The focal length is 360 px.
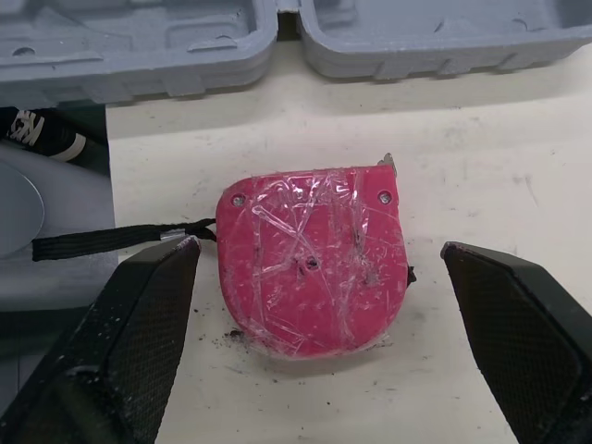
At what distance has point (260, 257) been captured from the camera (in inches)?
3.89

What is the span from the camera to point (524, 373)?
68mm

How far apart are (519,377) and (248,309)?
6.3 cm

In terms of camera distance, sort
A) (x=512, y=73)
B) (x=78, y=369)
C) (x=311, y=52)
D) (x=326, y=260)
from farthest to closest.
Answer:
(x=512, y=73), (x=311, y=52), (x=326, y=260), (x=78, y=369)

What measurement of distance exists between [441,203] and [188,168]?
3.53 inches

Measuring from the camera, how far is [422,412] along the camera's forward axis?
0.110 meters

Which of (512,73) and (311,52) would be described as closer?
(311,52)

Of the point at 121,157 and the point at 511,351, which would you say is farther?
the point at 121,157

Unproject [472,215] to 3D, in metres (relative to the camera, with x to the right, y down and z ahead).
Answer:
(0.063, -0.003, 0.128)

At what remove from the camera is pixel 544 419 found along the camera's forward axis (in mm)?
63

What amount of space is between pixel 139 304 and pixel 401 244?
0.070 metres

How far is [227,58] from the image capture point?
0.359 ft

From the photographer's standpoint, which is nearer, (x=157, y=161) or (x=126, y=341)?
(x=126, y=341)

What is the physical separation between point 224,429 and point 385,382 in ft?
0.167

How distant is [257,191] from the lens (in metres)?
0.104

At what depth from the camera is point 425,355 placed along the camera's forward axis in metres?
0.113

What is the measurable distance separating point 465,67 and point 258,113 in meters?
0.079

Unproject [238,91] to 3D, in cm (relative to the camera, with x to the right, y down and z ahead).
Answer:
(-2.1, -4.9, 13.2)

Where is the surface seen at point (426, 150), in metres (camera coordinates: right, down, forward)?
(0.048, -0.027, 0.133)

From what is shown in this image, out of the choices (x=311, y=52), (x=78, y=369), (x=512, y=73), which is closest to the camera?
(x=78, y=369)

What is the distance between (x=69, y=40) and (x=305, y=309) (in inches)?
4.85

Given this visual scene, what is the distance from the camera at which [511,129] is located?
0.449 feet

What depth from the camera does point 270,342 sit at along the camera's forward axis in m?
0.096
